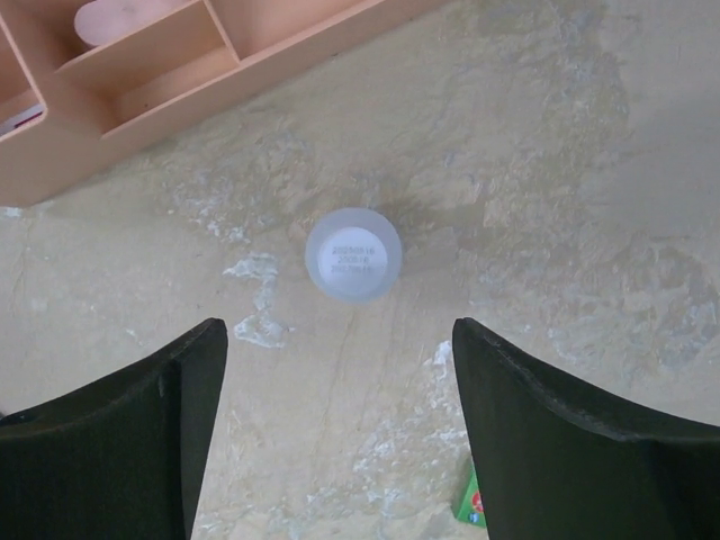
<question>The spot at pixel (x=710, y=291) or the spot at pixel (x=533, y=411): which one is farther away from the camera? Use a full sentence.</question>
<answer>Ranking the spot at pixel (x=710, y=291) and the spot at pixel (x=533, y=411) by depth, the farther comes out as the spot at pixel (x=710, y=291).</answer>
<question>Estimate the true distance between the spot at pixel (x=227, y=111) and the spot at pixel (x=244, y=314). Use a full sentence.</question>
<answer>The vector from the spot at pixel (x=227, y=111) to the spot at pixel (x=244, y=314) has a length of 0.122 m.</answer>
<question>I'd like the distance from the camera to the spot at pixel (x=227, y=111). Use a full sentence.</question>
<answer>The camera is separated from the spot at pixel (x=227, y=111) by 0.290 m.</answer>
<question>Please estimate how far the spot at pixel (x=341, y=115) lies from the spot at pixel (x=710, y=291). Use a full sentence.</question>
<answer>The vector from the spot at pixel (x=341, y=115) to the spot at pixel (x=710, y=291) has a length of 0.250 m.</answer>
